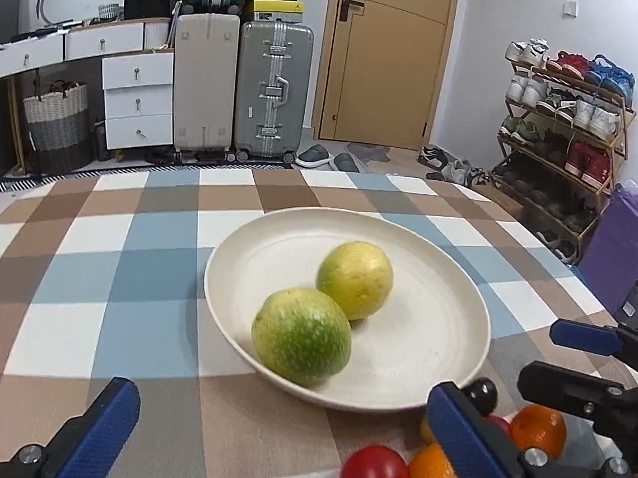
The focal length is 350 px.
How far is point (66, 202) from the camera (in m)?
0.371
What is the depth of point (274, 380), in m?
0.184
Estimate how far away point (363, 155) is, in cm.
251.7
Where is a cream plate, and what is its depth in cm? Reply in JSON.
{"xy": [438, 356], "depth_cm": 22.9}
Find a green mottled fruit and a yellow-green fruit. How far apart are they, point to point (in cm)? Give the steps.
Green mottled fruit: pixel (302, 335), depth ≈ 18.5 cm
Yellow-green fruit: pixel (355, 279), depth ≈ 23.3 cm
Difference in the image plane ≈ 5.0 cm
Depth difference = 23.3 - 18.5 = 4.8 cm
Distance = sqrt(difference in the image plane^2 + depth difference^2) = sqrt(5.0^2 + 4.8^2) = 6.9 cm
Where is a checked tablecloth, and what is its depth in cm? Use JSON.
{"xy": [68, 289], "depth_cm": 25.3}
